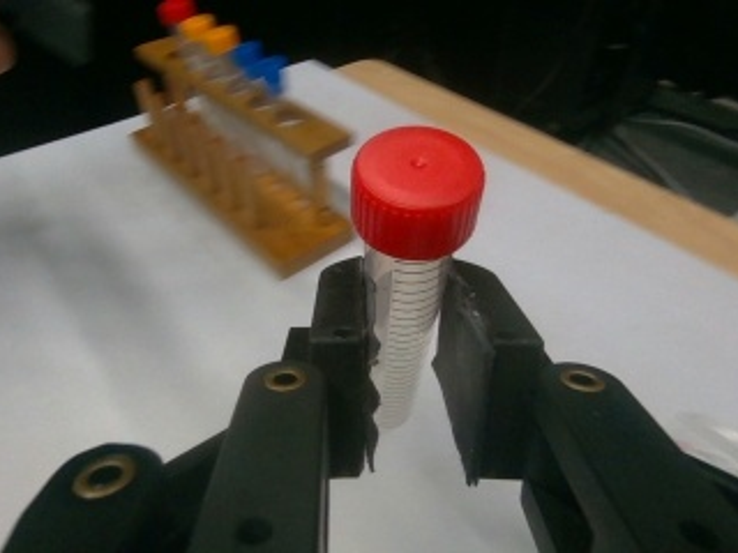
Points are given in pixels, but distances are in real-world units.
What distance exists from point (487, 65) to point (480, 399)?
158.0 centimetres

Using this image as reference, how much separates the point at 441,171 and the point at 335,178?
0.364m

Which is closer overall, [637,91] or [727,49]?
[637,91]

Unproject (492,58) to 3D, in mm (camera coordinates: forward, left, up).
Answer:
(1463, -358, 634)

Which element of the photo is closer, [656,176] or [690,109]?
[656,176]

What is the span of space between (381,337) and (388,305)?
0.011 metres

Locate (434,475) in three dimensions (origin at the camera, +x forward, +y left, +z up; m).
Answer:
(0.243, -0.032, -0.097)

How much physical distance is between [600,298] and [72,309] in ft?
1.124

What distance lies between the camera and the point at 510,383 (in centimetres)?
7.6

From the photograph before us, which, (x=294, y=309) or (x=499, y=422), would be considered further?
(x=294, y=309)

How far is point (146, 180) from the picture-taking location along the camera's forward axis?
421 millimetres

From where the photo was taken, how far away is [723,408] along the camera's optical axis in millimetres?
272

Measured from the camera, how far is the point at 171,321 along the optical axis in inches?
12.21

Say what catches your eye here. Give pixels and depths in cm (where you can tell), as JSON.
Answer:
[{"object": "red-capped tube", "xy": [411, 261], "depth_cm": 7.7}, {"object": "wooden rack", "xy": [243, 148]}]

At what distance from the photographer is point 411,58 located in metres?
1.577

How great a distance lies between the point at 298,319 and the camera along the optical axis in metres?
0.313

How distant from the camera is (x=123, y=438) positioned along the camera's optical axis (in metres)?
0.254

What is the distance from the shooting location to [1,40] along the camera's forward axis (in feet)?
0.730
